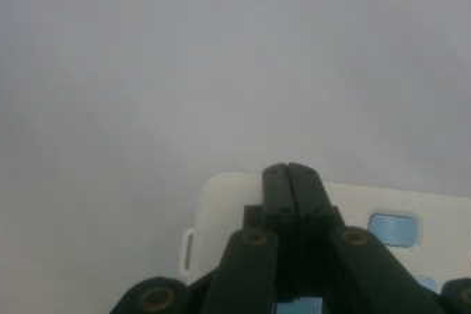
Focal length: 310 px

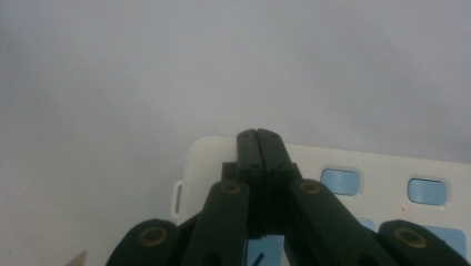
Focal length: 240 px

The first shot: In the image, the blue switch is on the right.
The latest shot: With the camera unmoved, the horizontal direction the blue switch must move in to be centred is left.
